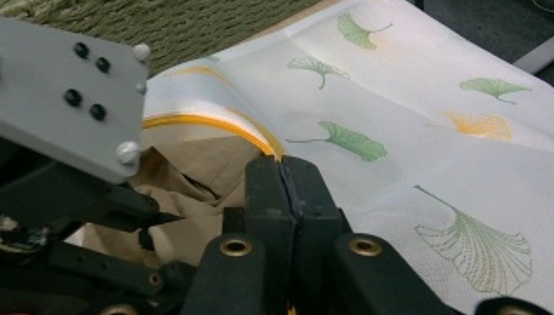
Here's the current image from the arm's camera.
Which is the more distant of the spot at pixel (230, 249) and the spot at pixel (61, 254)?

the spot at pixel (61, 254)

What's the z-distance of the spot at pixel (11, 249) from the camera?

about 10.0 cm

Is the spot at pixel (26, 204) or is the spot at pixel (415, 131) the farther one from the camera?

the spot at pixel (415, 131)

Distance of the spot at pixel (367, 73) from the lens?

about 36.8 cm

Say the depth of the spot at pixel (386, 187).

about 30.2 cm

